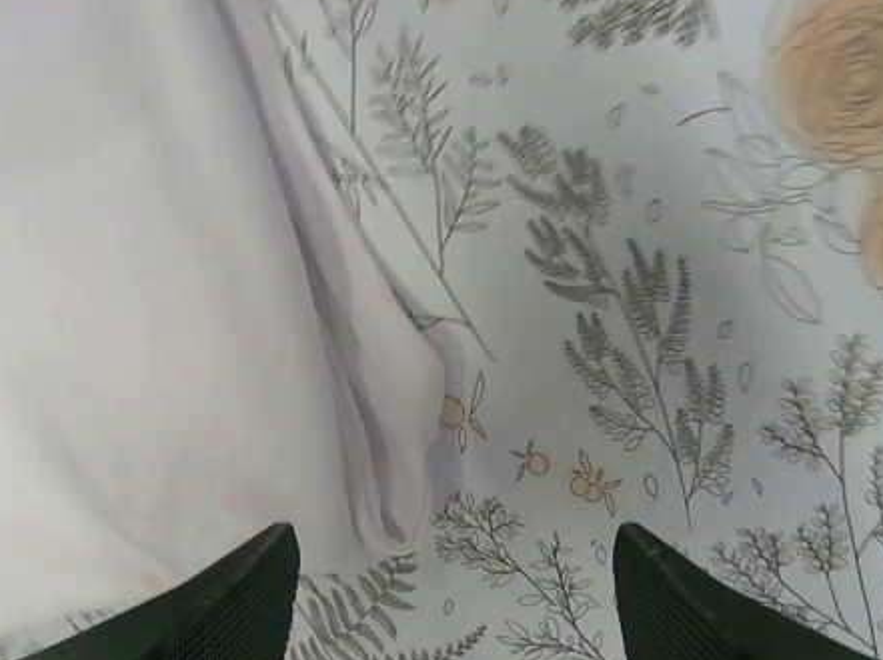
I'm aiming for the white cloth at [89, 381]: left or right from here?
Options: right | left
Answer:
left
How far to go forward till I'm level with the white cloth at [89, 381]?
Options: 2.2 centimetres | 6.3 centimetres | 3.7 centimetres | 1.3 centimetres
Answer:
6.3 centimetres
